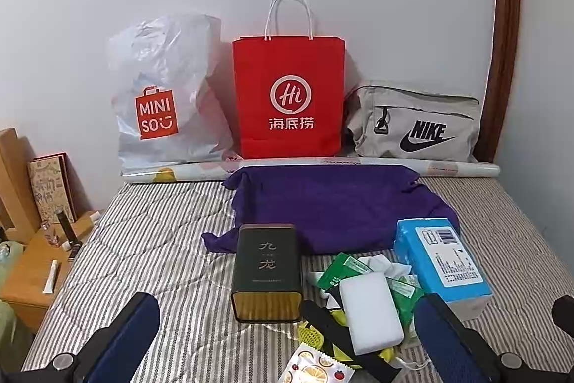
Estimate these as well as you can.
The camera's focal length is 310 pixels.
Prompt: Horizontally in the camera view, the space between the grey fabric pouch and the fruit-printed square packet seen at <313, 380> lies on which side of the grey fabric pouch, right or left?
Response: left

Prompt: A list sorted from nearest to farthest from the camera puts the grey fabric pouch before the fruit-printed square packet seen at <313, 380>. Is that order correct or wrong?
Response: wrong

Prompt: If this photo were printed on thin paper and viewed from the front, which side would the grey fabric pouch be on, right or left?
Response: right

